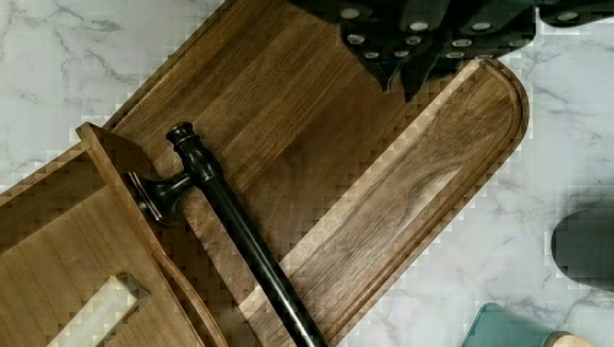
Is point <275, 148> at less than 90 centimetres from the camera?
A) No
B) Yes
B
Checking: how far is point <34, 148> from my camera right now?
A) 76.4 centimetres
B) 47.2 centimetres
B
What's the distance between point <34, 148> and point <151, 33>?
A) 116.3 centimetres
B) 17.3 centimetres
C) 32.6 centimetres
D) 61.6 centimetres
B
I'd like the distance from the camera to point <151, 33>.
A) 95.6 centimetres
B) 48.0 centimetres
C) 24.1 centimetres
B
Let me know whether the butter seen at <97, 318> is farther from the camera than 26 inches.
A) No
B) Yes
A
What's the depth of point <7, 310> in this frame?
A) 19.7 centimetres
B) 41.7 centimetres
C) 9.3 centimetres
B
